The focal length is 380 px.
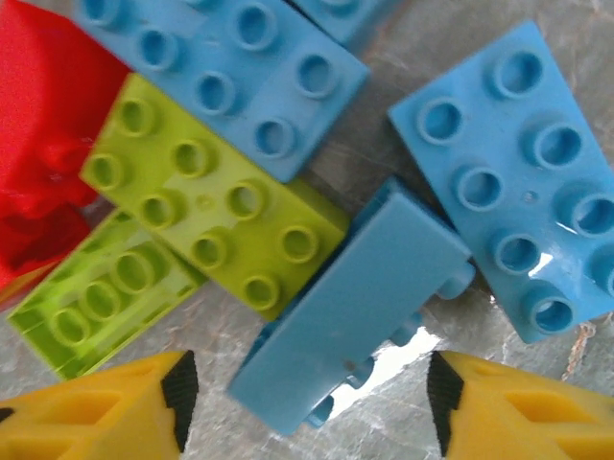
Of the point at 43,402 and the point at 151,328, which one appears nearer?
the point at 43,402

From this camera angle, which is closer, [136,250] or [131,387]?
[131,387]

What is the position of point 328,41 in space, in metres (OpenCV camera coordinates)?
(0.004, -0.039, 0.078)

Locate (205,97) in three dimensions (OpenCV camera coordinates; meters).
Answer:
(-0.024, -0.030, 0.085)

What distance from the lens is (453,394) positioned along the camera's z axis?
79 millimetres

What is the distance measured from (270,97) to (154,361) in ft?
0.209

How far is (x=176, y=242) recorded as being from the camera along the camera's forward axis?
0.095 meters

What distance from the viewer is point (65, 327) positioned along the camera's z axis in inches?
4.75

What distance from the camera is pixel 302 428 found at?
0.128 metres

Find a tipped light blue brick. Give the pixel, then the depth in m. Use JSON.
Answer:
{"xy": [354, 300], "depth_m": 0.079}

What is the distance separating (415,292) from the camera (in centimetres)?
7.6

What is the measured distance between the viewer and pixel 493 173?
7.5 centimetres

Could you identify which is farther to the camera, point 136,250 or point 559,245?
point 136,250

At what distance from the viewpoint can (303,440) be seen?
0.423ft

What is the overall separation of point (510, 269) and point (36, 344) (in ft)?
0.460

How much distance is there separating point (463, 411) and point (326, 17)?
0.278ft

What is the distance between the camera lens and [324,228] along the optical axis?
89 mm

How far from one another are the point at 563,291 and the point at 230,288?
7.8 cm
